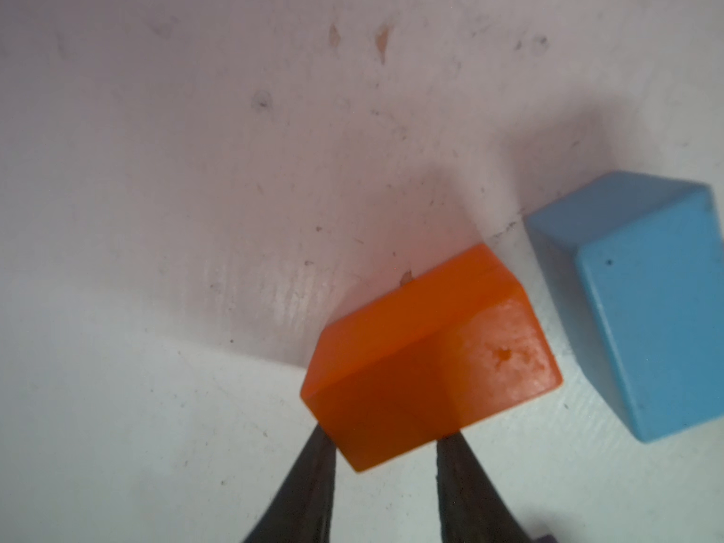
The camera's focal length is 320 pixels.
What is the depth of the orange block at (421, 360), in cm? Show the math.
Real size ≈ 5.5 cm
Endpoints: (312, 411), (532, 309)
Size in pixels = √((532 - 312)² + (411 - 309)²) = 242 px
Distance = focal length × real size / size in pixels = 320 × 5.5 / 242 = 7.3 cm
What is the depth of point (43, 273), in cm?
10.3
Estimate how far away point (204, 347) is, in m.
0.111
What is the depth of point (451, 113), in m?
0.084
